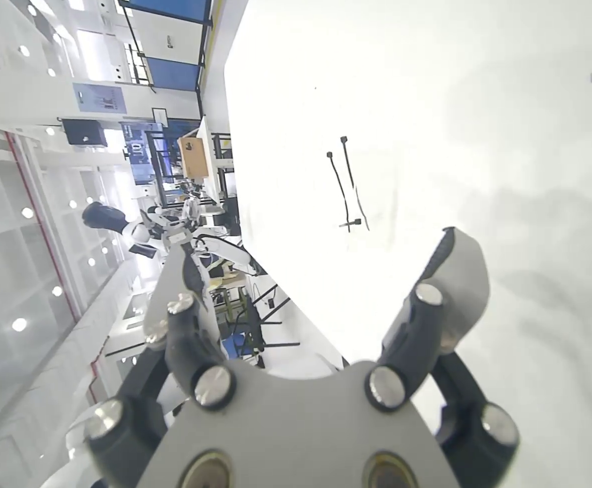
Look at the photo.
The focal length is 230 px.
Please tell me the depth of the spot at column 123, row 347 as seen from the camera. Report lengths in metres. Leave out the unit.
4.56

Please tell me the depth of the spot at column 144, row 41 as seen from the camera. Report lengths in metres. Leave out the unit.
3.25

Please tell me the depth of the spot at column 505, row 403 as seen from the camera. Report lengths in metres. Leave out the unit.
0.14

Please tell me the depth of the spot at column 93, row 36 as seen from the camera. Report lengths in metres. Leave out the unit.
3.86

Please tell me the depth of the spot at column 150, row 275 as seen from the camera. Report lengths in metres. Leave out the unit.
5.08

